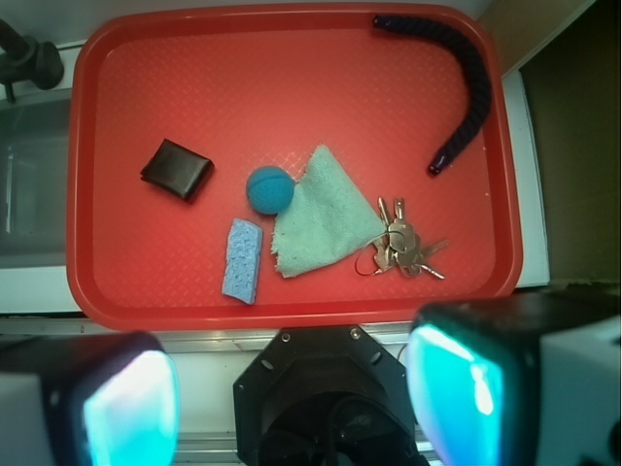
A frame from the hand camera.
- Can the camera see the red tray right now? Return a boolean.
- true
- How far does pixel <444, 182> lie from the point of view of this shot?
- Roughly 29.8 cm from the viewpoint.
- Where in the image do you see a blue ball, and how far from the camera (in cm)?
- <269, 188>, 25.3 cm
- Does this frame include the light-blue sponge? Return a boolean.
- true
